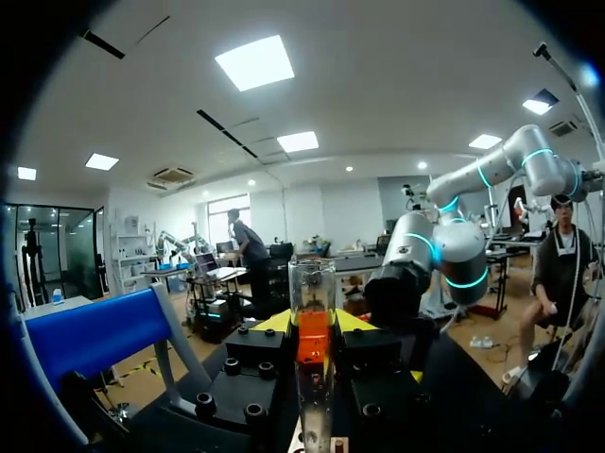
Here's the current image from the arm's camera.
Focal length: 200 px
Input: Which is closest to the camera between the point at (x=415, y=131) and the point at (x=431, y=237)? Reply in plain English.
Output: Going with the point at (x=431, y=237).
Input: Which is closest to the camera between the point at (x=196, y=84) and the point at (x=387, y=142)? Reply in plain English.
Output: Going with the point at (x=196, y=84).
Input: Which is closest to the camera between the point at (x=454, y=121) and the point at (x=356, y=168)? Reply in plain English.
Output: Going with the point at (x=454, y=121).
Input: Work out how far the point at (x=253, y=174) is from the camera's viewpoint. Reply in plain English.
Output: It's roughly 4.02 m from the lens.
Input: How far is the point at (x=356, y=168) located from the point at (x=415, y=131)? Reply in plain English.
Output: Best guess: 1.82 m.
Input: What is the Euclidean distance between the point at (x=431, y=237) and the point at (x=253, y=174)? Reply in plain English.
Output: I'd say 4.18 m.
